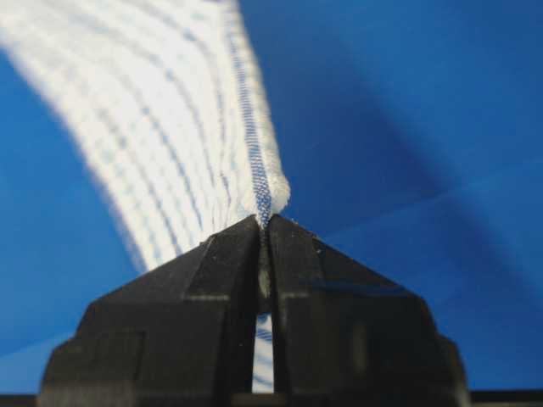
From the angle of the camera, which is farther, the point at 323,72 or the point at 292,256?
the point at 323,72

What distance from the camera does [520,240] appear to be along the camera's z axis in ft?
0.888

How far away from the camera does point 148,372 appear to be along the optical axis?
6.7 cm

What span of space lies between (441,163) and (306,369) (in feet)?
0.817

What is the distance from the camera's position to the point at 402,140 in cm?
30.7

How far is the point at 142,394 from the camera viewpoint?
64 millimetres

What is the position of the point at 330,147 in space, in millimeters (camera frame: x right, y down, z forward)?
(36, -37, 315)

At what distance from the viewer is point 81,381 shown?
6.6 centimetres

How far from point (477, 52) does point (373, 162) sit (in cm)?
9.2

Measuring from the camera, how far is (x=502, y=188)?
28.3 cm

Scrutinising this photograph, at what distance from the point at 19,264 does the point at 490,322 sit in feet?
0.834

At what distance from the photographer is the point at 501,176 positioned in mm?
286

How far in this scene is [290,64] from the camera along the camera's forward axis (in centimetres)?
34.6

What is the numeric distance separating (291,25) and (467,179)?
154mm

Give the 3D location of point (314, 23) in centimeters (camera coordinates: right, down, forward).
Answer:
(3.0, -12.2, 35.8)

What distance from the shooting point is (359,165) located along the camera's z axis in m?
0.306

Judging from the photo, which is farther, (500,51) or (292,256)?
(500,51)

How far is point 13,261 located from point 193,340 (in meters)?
0.280

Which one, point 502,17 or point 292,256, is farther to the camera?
point 502,17

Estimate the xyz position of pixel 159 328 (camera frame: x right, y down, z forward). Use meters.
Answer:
(-0.015, 0.016, 0.075)

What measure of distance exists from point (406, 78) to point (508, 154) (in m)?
0.074
